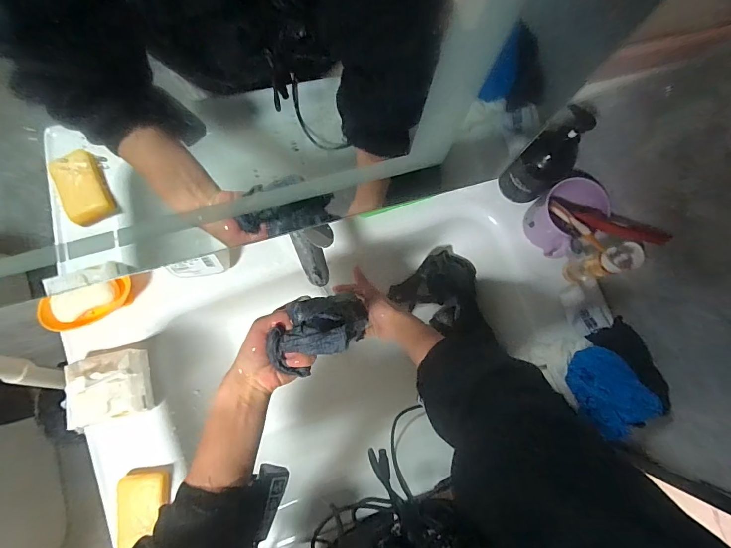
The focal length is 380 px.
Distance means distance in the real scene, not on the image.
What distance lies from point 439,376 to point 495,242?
276mm

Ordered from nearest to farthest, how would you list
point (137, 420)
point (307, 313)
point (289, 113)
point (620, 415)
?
point (307, 313)
point (620, 415)
point (137, 420)
point (289, 113)

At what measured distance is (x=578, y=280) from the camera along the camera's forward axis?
582 mm

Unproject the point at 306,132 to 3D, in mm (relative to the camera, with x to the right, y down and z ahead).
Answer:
(-100, -242, 653)

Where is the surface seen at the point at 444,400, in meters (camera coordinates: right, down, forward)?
(0.089, 0.143, 0.434)

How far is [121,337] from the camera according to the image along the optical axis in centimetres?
58.0

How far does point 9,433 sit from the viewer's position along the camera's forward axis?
116.6 centimetres

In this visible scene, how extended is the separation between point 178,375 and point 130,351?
90 millimetres

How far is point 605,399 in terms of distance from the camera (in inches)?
20.14

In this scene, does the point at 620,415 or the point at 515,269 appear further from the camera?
the point at 515,269

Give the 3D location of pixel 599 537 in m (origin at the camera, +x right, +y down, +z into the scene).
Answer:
(0.208, 0.235, 0.342)

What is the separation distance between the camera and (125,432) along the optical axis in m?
0.561

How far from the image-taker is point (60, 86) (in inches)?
15.30

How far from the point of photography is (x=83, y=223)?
1.891 feet

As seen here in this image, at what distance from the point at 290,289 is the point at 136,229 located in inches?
10.47

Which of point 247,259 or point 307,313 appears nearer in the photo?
point 307,313

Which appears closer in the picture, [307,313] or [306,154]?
[307,313]

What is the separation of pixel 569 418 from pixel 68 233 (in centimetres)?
70.7

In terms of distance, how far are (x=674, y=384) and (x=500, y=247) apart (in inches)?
11.71

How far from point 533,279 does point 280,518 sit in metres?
0.525

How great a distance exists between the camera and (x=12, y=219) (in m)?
1.449

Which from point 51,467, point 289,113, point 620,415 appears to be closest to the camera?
point 620,415

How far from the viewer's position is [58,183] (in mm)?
582
